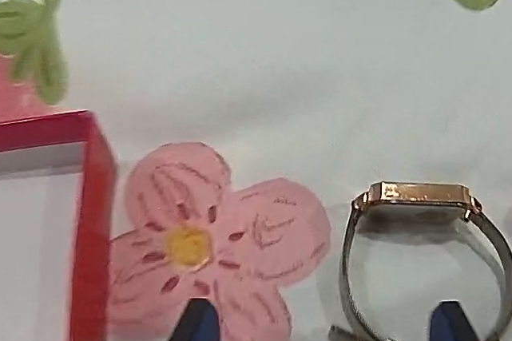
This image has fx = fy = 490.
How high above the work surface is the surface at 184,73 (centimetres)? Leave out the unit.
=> 0.0
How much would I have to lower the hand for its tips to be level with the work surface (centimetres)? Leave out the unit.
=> 2.0
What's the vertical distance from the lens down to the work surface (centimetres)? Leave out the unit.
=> 15.2
